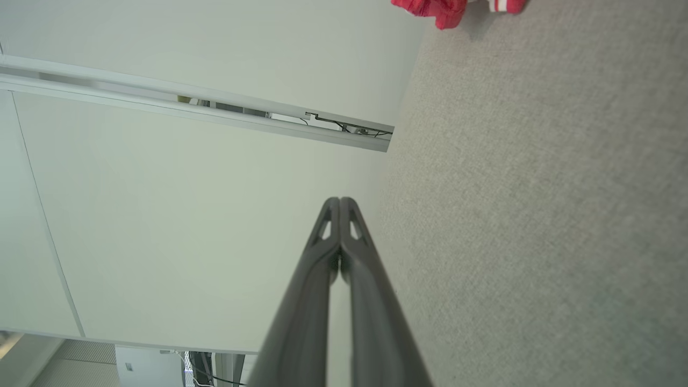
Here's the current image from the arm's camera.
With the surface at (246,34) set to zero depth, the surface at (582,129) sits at -48 cm.
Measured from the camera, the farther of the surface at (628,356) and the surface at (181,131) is the surface at (181,131).
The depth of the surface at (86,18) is 56 cm.
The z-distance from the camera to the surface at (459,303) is 19 cm.
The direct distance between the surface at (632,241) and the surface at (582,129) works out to 6 cm.
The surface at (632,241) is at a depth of 10 cm.
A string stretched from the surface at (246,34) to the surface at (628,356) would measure 74 cm.
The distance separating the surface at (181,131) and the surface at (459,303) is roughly 76 cm.
